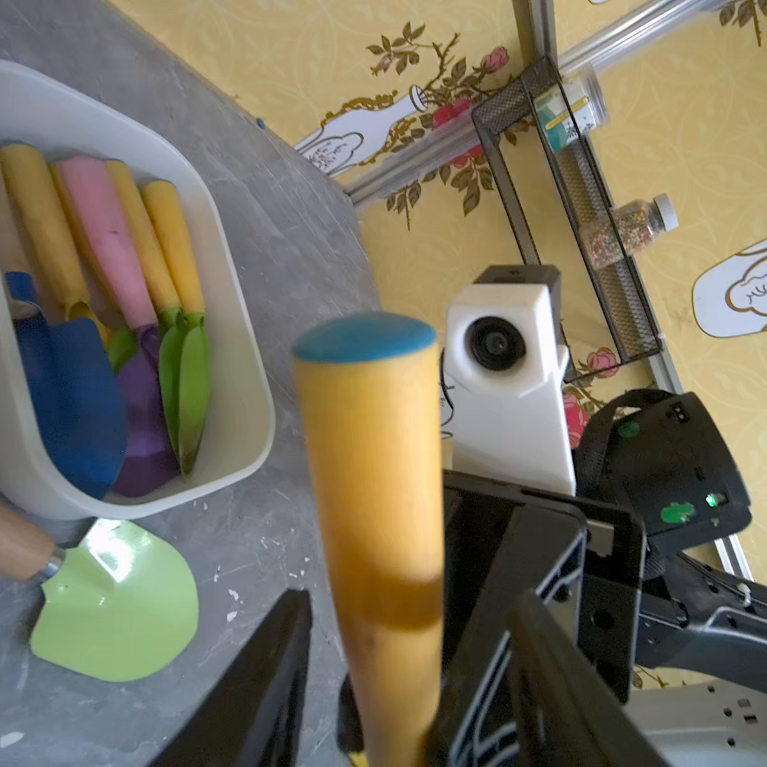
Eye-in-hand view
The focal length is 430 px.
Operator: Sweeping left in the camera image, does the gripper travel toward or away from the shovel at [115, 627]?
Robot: toward
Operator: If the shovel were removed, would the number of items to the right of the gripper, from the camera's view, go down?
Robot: no
